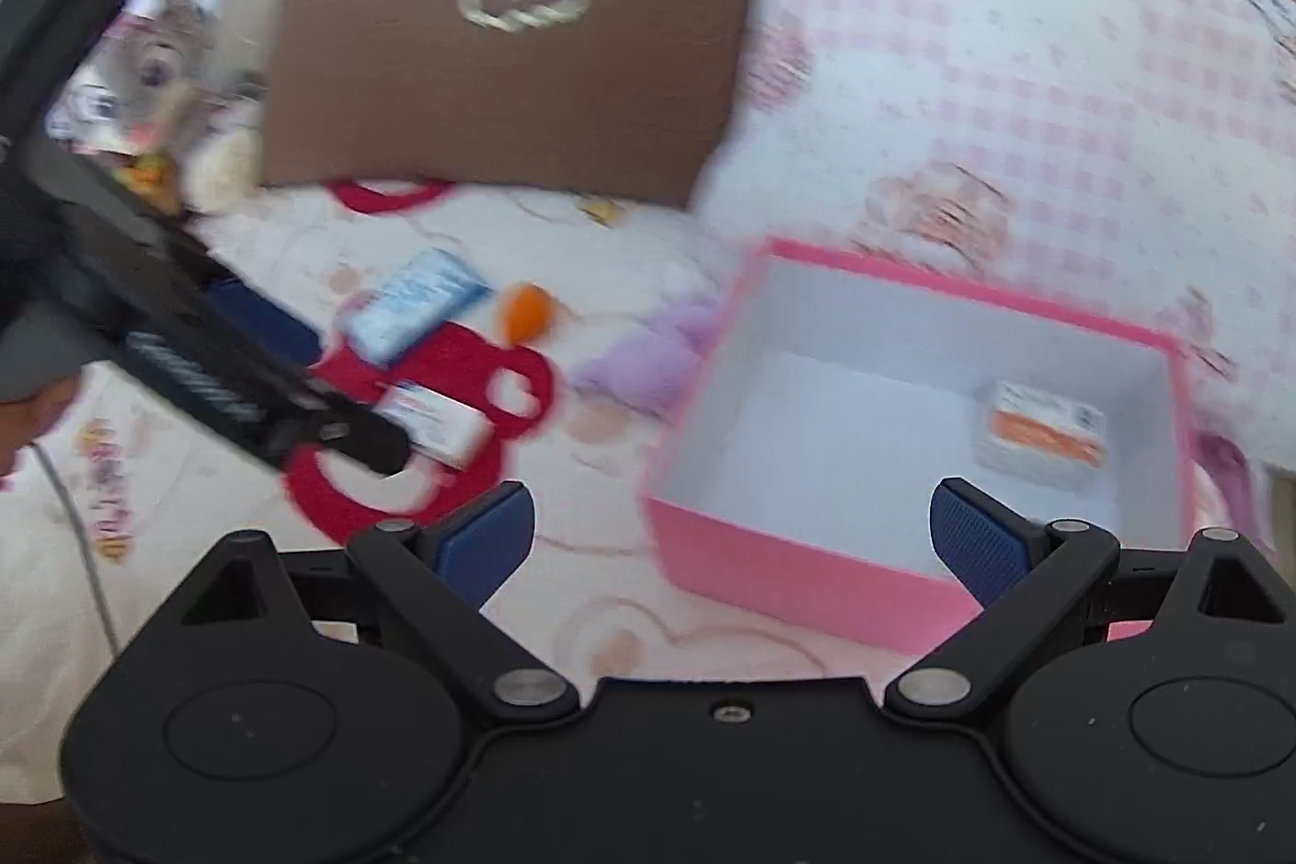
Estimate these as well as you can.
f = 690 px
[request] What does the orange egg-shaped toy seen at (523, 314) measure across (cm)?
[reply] 5.4 cm
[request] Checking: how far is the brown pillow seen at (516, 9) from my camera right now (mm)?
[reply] The camera is 541 mm from the brown pillow seen at (516, 9).
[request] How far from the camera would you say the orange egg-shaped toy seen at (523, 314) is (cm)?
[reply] About 52.2 cm.
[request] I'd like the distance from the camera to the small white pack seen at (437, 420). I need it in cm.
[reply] 46.2 cm from the camera.
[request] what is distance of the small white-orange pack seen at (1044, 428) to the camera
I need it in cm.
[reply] The camera is 42.5 cm from the small white-orange pack seen at (1044, 428).
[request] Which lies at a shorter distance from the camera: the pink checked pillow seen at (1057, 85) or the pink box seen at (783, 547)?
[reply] The pink box is closest.
